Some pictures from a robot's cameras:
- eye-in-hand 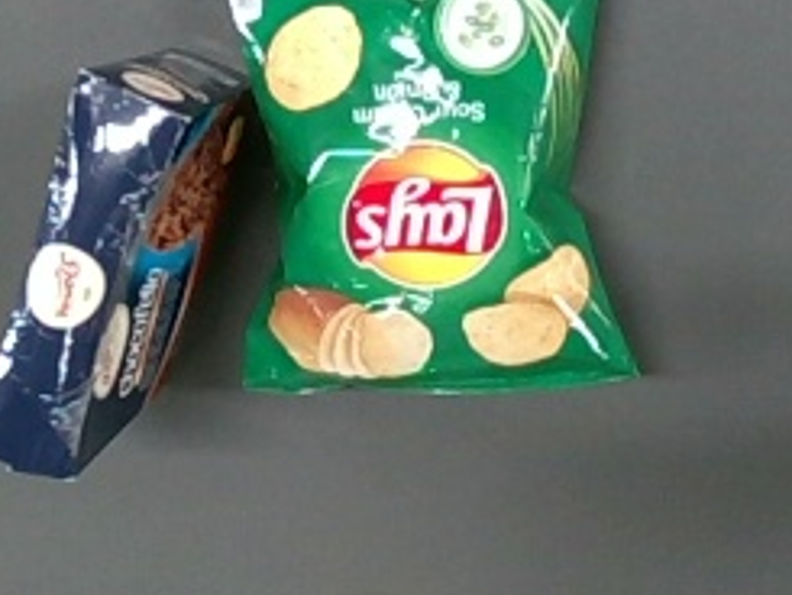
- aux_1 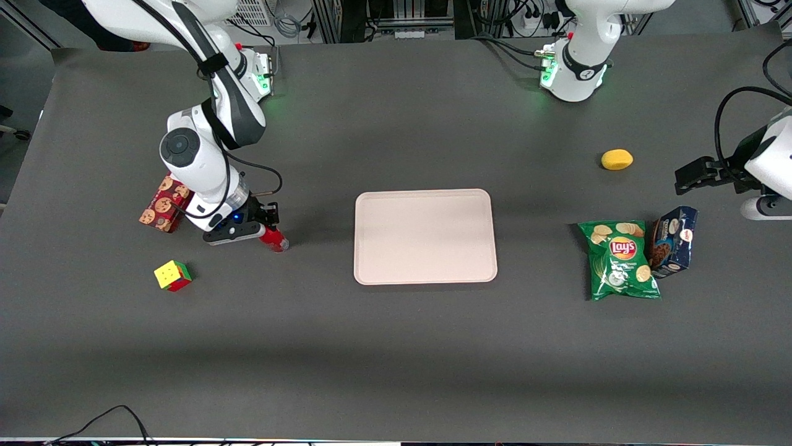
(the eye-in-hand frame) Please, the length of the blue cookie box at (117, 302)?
It's 17.1 centimetres long.
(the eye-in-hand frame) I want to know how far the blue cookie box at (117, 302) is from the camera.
45.2 centimetres.
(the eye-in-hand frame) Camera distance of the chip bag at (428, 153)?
I'd estimate 48.8 centimetres.
